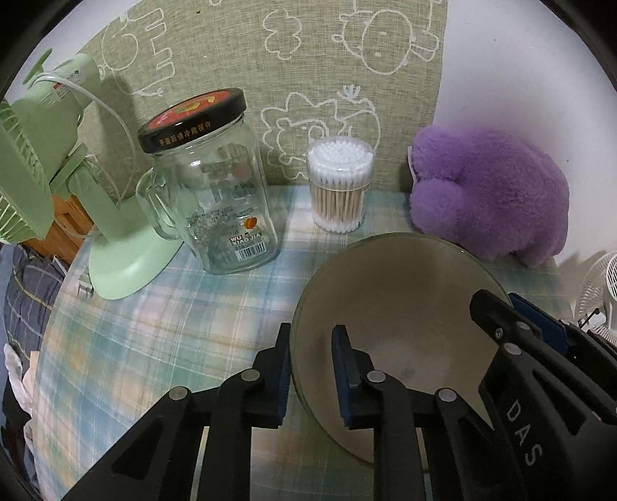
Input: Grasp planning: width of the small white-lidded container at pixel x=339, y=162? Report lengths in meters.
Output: Maybe 0.049 m.
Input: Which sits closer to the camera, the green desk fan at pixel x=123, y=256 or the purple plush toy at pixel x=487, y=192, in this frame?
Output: Closer: the purple plush toy
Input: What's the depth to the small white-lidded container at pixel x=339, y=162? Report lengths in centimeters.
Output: 17.1 cm.
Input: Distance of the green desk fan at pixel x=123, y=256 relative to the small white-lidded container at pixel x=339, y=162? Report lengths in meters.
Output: Looks like 0.243 m.
